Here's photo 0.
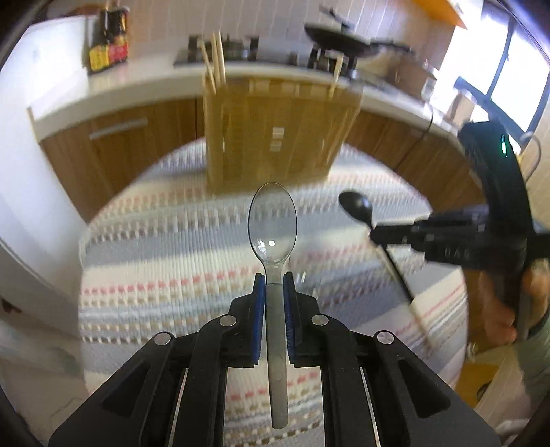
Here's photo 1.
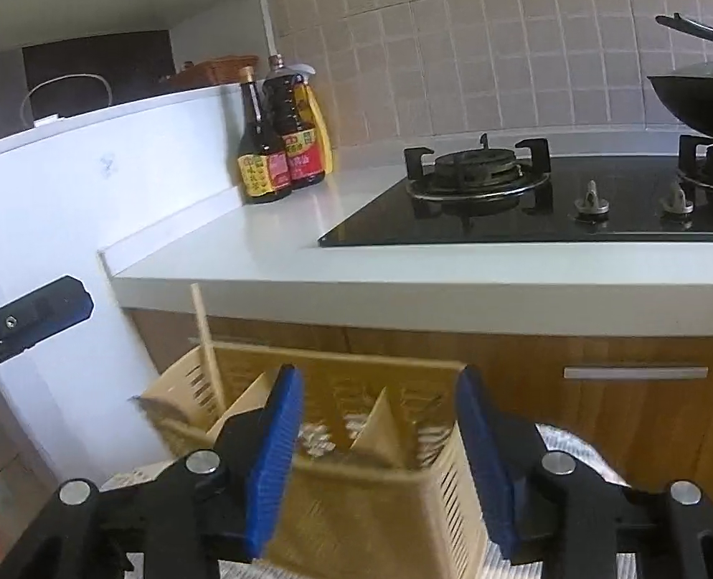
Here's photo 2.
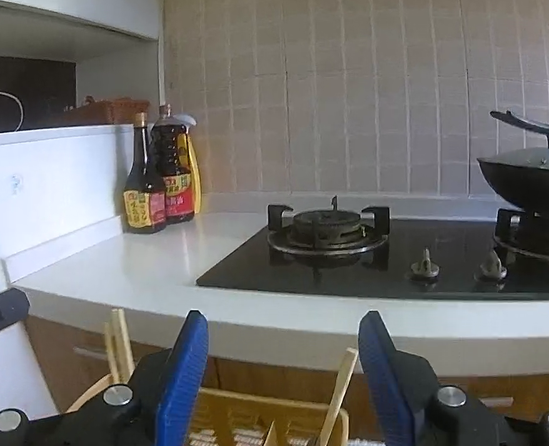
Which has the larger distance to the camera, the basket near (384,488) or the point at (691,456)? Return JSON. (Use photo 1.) {"estimate": "point at (691,456)"}
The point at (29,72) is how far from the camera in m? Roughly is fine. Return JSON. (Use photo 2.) {"estimate_m": 0.90}
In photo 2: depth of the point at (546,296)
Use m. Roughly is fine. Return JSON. {"estimate_m": 0.40}
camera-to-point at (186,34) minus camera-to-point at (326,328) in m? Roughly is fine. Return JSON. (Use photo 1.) {"estimate_m": 0.54}
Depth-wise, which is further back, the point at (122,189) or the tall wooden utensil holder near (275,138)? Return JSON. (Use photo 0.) {"estimate": "point at (122,189)"}
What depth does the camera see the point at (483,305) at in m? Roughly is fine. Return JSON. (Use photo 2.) {"estimate_m": 0.41}
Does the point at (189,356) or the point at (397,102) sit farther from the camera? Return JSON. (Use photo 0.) {"estimate": "point at (397,102)"}
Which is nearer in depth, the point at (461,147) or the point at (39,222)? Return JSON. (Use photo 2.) {"estimate": "point at (39,222)"}
